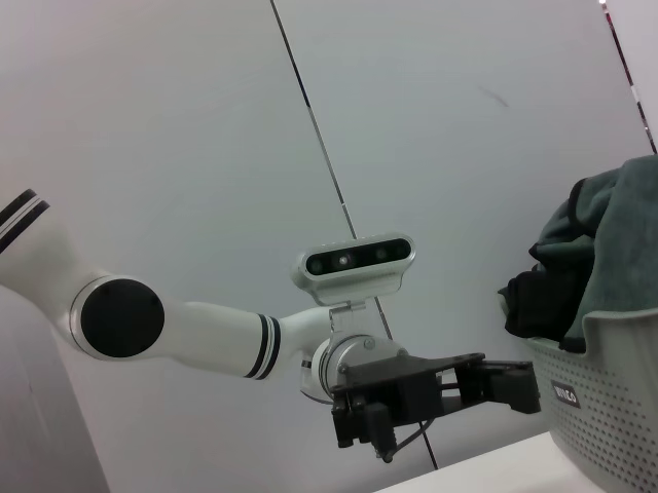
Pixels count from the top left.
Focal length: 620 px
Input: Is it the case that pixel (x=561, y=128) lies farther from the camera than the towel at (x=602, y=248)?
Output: Yes
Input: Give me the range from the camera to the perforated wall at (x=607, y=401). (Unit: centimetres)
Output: 50.7 cm
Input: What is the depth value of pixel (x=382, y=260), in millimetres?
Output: 481 mm
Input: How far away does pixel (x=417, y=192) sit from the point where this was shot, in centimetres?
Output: 78.4 cm
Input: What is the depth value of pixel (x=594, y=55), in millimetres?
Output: 793 mm
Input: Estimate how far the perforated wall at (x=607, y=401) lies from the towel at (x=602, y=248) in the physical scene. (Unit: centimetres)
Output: 12.4 cm
